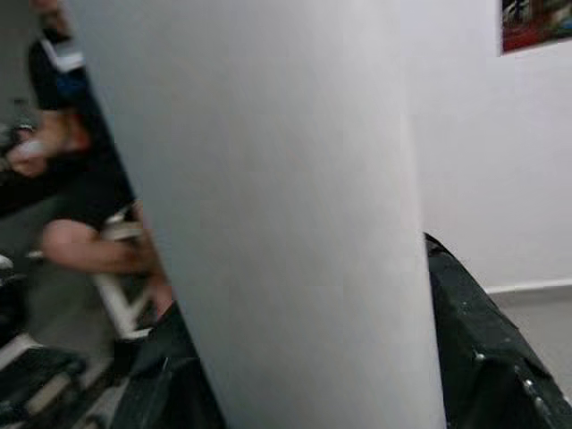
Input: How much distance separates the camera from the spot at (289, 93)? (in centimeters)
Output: About 4.6 centimeters.
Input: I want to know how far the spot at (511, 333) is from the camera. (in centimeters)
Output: About 6.0 centimeters.
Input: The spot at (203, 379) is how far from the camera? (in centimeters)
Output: About 6.0 centimeters.
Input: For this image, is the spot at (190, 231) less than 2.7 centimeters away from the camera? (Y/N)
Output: N.
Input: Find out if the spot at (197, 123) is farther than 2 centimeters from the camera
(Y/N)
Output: Y.
